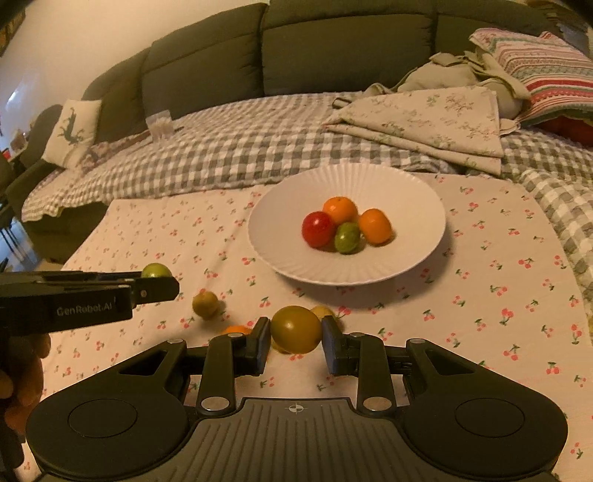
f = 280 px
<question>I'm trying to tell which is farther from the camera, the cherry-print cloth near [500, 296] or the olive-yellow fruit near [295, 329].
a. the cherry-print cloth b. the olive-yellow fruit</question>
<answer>a. the cherry-print cloth</answer>
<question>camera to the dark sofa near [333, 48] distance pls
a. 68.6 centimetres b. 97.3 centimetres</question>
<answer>a. 68.6 centimetres</answer>
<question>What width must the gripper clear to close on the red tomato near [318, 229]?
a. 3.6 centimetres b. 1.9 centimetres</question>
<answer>a. 3.6 centimetres</answer>
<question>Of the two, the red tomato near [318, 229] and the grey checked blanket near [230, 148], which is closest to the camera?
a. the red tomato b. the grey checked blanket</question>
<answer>a. the red tomato</answer>
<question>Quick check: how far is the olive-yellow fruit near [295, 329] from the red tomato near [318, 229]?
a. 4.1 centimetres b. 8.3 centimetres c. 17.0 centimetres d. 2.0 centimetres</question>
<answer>c. 17.0 centimetres</answer>
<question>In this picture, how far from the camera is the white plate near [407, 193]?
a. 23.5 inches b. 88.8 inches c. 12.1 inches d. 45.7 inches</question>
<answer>c. 12.1 inches</answer>
